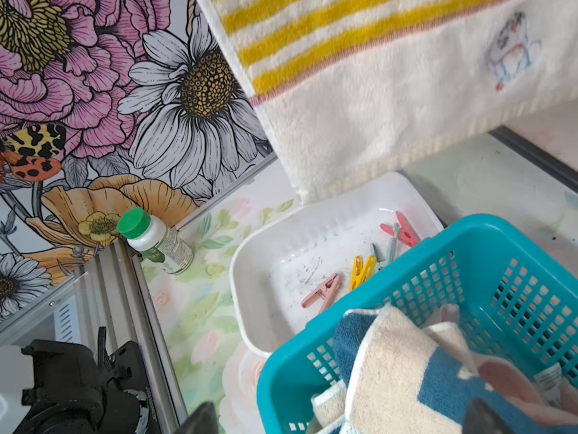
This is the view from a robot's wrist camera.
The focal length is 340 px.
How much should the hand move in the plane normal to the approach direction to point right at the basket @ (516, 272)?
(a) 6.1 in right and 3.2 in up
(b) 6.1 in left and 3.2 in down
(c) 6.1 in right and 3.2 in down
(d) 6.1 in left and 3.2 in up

c

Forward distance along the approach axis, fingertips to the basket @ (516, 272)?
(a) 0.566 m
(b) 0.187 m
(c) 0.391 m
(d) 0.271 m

b

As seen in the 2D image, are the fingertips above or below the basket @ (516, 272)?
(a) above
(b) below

b

